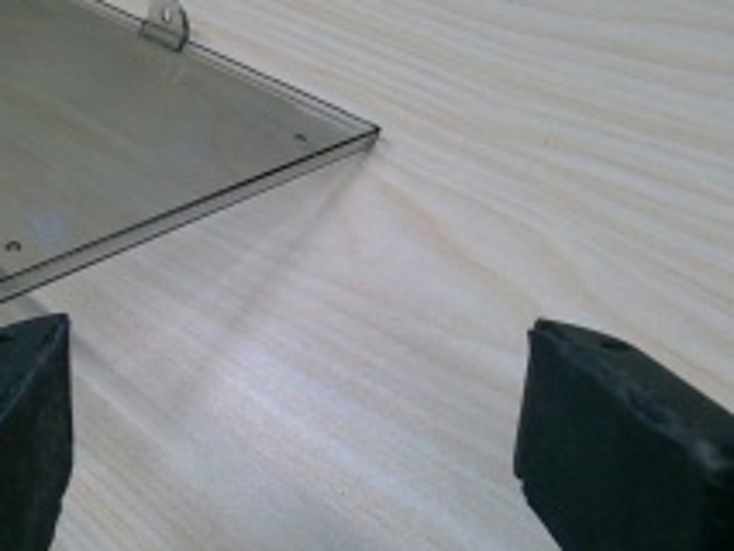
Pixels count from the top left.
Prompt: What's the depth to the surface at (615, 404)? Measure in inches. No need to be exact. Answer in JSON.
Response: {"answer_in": 3}

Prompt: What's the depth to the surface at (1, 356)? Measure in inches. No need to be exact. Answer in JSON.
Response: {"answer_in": 3}

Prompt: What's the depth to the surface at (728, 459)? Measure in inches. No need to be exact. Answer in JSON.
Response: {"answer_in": 3}

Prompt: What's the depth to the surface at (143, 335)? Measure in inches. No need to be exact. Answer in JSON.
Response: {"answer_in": 7}

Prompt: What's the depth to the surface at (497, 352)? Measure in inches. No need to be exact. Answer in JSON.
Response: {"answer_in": 7}

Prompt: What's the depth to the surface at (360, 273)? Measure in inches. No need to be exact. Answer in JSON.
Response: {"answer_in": 7}

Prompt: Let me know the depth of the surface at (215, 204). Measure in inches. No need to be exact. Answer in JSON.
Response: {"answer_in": 8}

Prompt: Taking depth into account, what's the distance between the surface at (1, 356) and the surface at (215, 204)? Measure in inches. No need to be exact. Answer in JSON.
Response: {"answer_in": 5}

